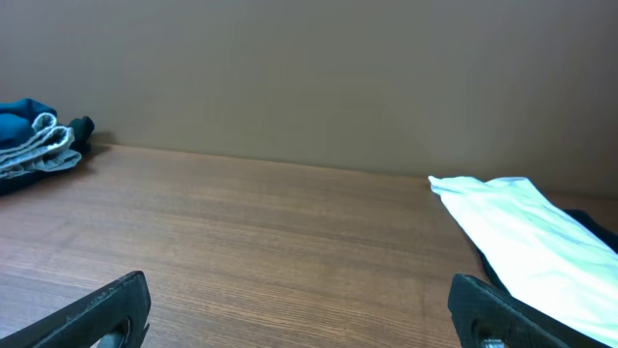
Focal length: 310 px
**From the camera, how far is point (311, 173)?**
The camera is 611 mm from point (311, 173).

**From the camera, how far is point (408, 226)?**
The camera is 460 mm from point (408, 226).

**From the camera, how far is point (229, 147)?**
The camera is 669 mm from point (229, 147).

**From the camera, how far is point (584, 128)?**
The camera is 524 mm from point (584, 128).

**From the camera, how far is point (353, 30)?**
The camera is 524 mm from point (353, 30).

**From the camera, how far is point (33, 130)?**
The camera is 523 mm from point (33, 130).

**please estimate depth for point (18, 295)**
325 mm from the camera.

